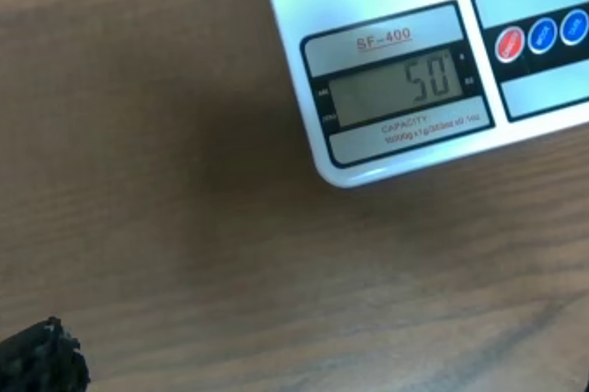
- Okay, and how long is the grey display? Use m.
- 0.050 m
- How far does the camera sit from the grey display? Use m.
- 0.227 m
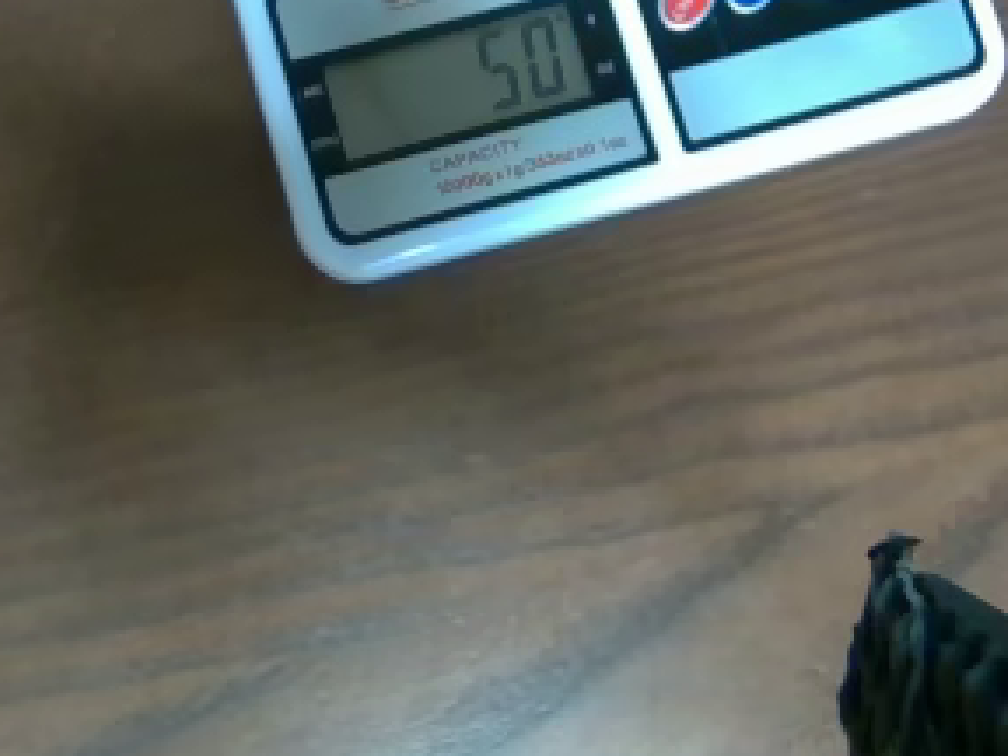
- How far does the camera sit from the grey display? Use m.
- 0.227 m
